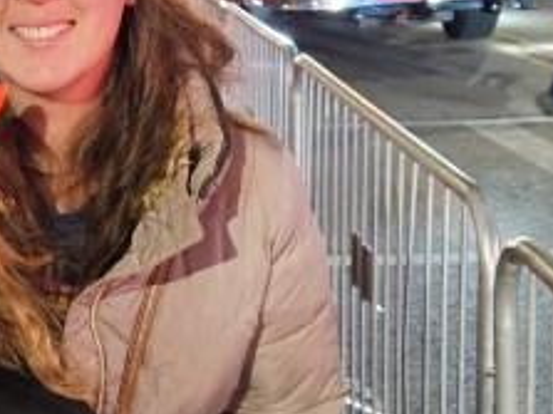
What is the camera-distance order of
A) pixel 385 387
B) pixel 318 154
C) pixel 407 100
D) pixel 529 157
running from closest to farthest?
pixel 385 387
pixel 318 154
pixel 529 157
pixel 407 100

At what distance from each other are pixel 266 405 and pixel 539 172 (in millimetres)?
7346

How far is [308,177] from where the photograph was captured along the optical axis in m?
5.35

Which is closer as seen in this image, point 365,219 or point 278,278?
point 278,278

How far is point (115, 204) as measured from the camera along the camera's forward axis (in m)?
2.21

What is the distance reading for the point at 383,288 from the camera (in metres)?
4.22

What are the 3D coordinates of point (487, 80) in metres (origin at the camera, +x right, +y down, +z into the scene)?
(1.86, -1.12, 13.21)

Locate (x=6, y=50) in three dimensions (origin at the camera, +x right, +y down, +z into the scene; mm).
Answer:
(-417, -242, 2227)

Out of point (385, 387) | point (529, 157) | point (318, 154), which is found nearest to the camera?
point (385, 387)

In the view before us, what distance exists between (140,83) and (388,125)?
1.92 meters

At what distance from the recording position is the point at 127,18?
238 centimetres

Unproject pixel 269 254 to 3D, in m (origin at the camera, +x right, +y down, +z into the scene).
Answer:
(-0.01, 0.07, 2.19)

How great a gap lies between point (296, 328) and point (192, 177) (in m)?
0.30

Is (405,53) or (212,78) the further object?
(405,53)

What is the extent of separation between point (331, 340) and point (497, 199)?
6.46 m

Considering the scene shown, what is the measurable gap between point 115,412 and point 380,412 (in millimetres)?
2122

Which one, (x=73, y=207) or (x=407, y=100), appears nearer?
(x=73, y=207)

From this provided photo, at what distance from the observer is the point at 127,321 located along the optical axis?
210cm

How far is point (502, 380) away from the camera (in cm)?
297

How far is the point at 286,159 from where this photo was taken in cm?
227

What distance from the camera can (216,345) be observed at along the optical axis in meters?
2.15

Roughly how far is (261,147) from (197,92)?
0.47 feet

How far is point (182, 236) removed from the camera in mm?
2075
